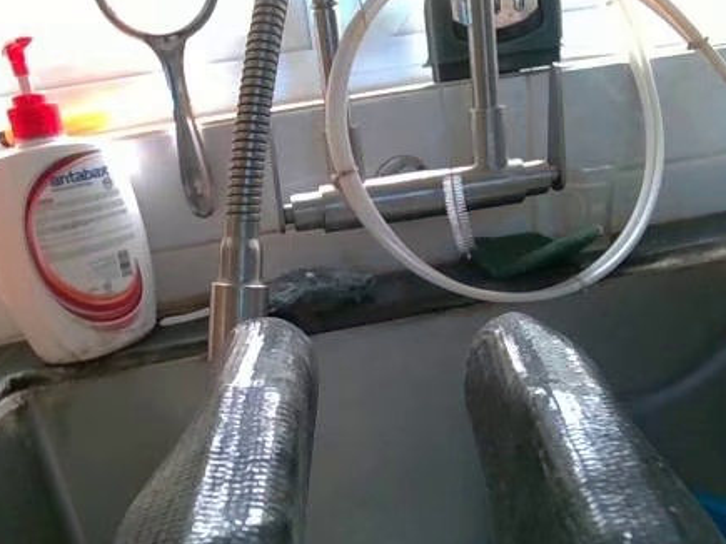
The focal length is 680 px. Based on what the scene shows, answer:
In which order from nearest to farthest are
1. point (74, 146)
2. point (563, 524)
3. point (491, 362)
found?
point (563, 524), point (491, 362), point (74, 146)

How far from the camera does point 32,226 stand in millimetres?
388

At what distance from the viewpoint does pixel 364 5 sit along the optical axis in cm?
40.5

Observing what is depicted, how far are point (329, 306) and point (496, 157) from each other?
146 millimetres

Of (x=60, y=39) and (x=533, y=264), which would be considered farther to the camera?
(x=60, y=39)

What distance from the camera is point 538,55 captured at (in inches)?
18.94

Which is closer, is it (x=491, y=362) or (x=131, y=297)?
(x=491, y=362)

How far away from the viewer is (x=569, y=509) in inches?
2.41

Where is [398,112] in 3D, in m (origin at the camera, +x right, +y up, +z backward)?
(0.024, 0.111, -0.472)

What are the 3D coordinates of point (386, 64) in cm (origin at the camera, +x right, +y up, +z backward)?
(1.6, 14.7, -48.0)

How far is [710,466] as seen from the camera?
1.685 ft

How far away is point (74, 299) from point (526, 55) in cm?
34.7

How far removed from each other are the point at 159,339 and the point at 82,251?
2.97 inches

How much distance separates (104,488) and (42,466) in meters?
0.043

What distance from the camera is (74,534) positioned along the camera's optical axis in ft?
1.388

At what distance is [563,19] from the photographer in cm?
49.1

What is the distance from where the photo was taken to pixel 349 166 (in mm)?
413

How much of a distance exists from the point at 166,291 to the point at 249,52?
0.247 m

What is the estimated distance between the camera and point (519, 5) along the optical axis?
0.475 m

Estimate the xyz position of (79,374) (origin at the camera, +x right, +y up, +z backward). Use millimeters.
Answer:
(-180, -65, -411)

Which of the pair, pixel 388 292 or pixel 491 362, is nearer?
pixel 491 362

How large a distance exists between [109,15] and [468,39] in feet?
0.771

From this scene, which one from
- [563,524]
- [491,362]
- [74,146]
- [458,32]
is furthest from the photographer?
[458,32]
